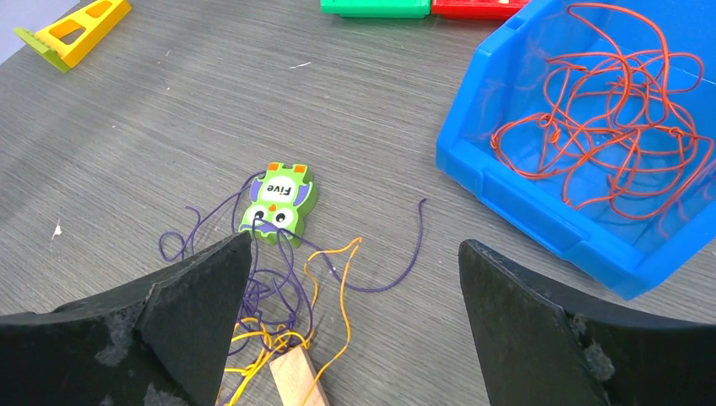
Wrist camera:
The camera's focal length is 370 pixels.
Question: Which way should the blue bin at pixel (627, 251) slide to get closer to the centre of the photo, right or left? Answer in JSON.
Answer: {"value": "left"}

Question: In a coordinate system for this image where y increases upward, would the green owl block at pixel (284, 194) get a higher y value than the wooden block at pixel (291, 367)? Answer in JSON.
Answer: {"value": "yes"}

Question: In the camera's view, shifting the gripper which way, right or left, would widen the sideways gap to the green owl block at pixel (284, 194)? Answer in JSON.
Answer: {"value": "right"}

